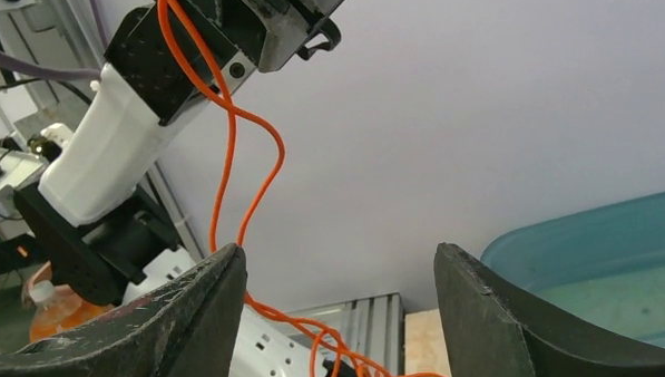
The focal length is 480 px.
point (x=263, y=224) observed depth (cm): 75.5
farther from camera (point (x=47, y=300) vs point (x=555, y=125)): point (x=47, y=300)
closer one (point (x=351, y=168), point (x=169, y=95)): point (x=169, y=95)
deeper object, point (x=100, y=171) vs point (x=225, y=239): point (x=225, y=239)
